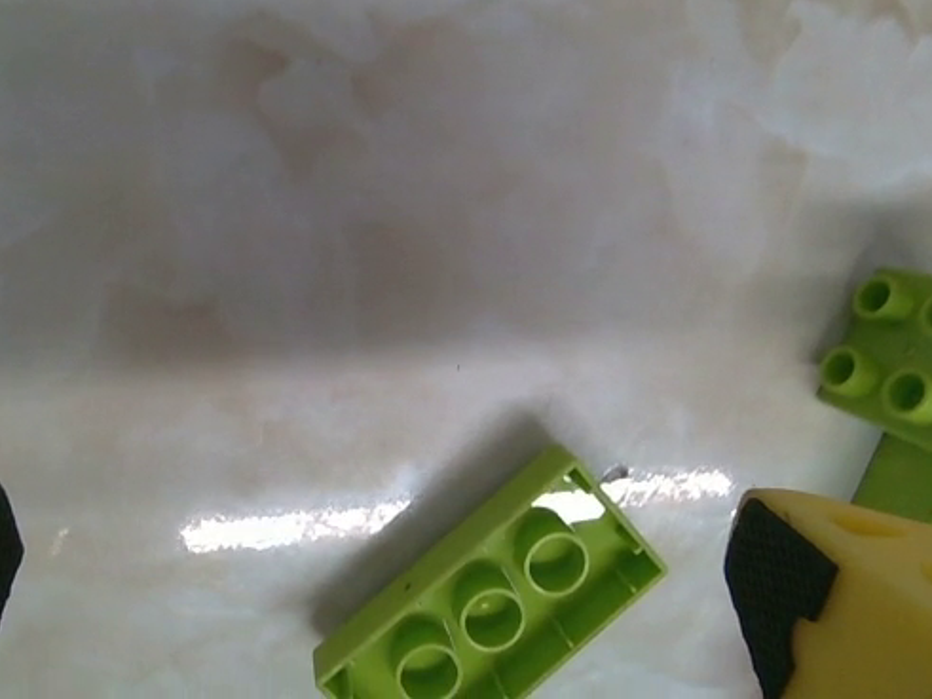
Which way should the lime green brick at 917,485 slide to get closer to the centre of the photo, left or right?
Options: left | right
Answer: left
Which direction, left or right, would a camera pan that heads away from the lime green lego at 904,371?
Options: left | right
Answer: left
